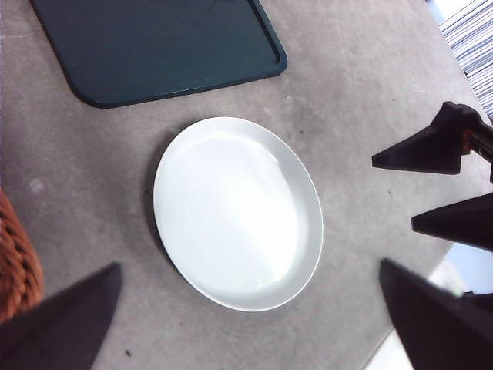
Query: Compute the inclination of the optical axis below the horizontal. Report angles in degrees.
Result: 51
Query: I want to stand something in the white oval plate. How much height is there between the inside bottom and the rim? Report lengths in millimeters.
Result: 14
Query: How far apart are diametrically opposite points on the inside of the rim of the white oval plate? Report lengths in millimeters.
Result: 177
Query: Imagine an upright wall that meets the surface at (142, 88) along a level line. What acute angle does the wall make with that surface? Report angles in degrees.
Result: 87
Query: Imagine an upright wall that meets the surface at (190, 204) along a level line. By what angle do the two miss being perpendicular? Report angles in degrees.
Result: 3
